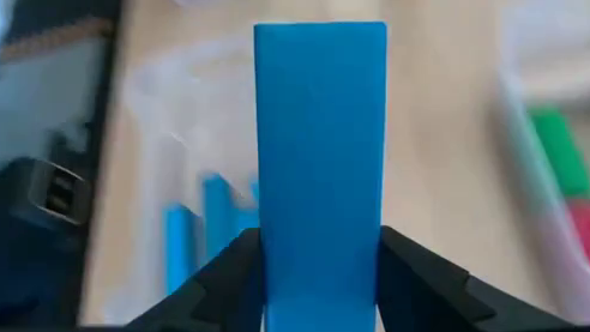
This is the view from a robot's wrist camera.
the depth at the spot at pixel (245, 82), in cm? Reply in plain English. The camera is 36.2 cm from the spot at pixel (245, 82).
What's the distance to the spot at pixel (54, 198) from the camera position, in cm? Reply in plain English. Roughly 30.8 cm from the viewpoint.
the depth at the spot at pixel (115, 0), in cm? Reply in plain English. Depth: 46.9 cm.
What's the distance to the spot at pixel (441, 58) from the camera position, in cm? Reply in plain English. Around 32.1 cm.
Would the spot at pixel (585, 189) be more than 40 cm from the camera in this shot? no
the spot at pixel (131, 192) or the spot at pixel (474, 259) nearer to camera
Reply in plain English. The spot at pixel (474, 259) sits closer.
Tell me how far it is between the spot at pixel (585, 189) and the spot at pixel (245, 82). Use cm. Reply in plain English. 26.7 cm or so.
